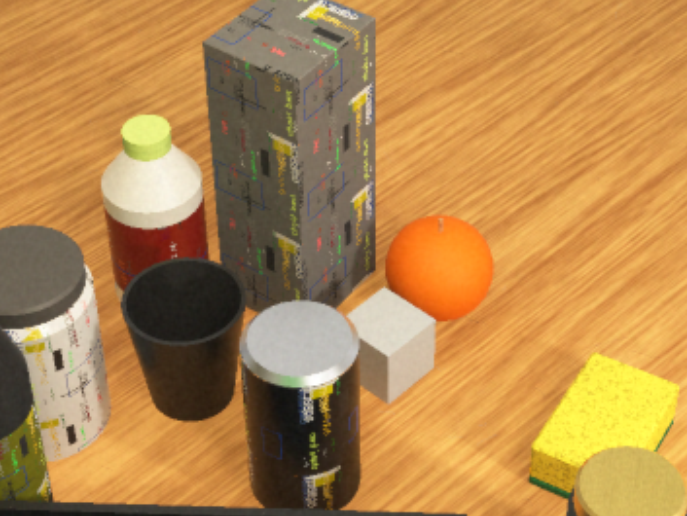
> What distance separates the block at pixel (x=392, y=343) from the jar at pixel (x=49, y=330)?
approximately 21.2cm
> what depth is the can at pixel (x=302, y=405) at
approximately 93.4cm
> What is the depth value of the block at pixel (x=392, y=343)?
approximately 105.1cm
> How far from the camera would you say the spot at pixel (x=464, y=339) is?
approximately 111.3cm
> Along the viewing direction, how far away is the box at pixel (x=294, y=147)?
approximately 100.6cm
